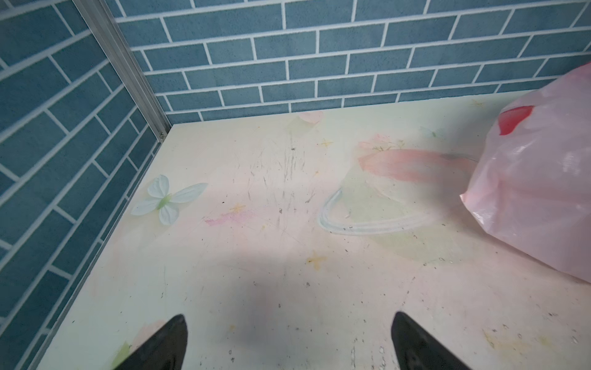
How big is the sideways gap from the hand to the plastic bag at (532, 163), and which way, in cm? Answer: Right 22.7 centimetres
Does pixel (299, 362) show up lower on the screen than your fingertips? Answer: Yes
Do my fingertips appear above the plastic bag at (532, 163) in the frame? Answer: No
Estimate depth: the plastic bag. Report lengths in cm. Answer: ~19.3 centimetres
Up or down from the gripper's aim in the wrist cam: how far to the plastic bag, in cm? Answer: Up 2.8 centimetres
